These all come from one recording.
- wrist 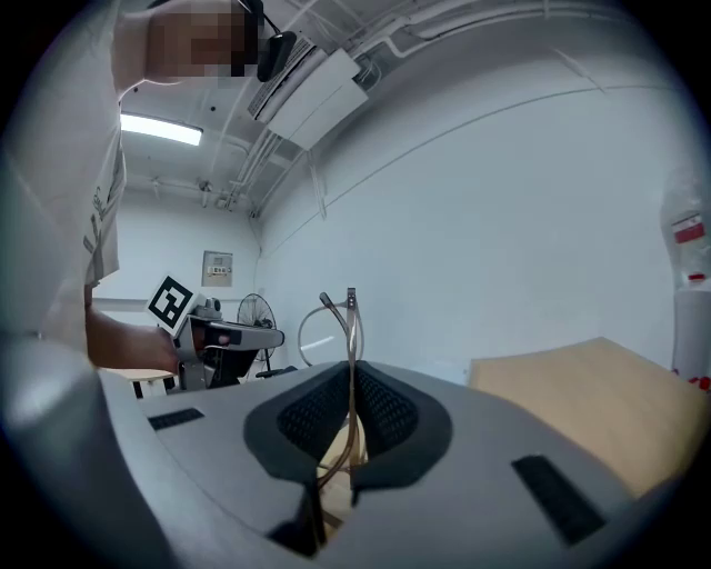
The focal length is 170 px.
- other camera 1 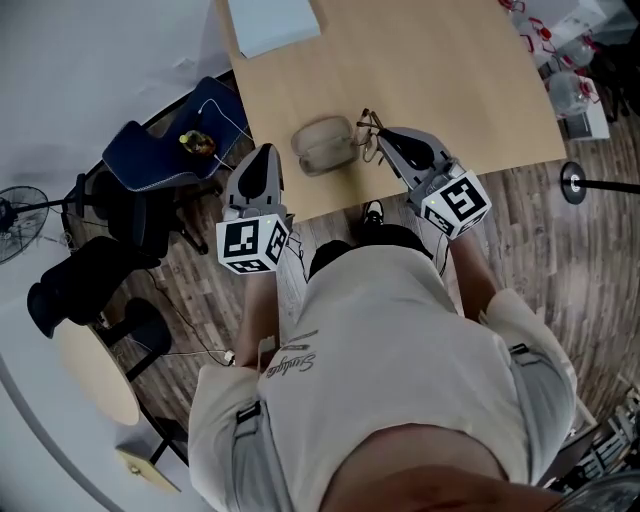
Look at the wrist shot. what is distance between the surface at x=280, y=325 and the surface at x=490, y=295 7.5 feet
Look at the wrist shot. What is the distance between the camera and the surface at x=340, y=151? 5.1 feet
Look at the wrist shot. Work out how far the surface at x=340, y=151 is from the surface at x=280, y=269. 5.4 feet
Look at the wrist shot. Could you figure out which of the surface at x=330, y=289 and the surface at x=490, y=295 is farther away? the surface at x=330, y=289
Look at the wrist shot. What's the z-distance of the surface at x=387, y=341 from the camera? 3.6 feet
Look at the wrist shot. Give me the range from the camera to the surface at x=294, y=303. 6.1 feet
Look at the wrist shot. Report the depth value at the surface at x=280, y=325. 7.0 feet
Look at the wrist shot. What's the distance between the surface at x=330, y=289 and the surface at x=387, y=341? 2.2 feet
